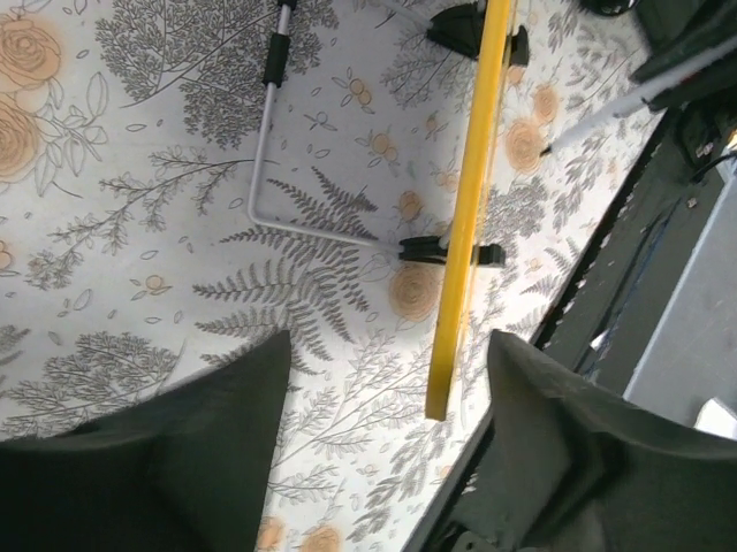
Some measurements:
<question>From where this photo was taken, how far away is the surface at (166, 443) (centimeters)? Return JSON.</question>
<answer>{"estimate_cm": 7.2}</answer>
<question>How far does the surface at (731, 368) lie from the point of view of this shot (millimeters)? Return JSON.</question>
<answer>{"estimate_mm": 560}</answer>
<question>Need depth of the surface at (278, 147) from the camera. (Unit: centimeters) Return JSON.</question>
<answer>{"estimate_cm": 28.3}</answer>
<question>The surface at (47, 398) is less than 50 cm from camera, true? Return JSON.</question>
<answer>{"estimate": true}</answer>
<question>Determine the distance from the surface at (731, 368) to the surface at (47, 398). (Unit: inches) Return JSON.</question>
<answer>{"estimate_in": 26.4}</answer>
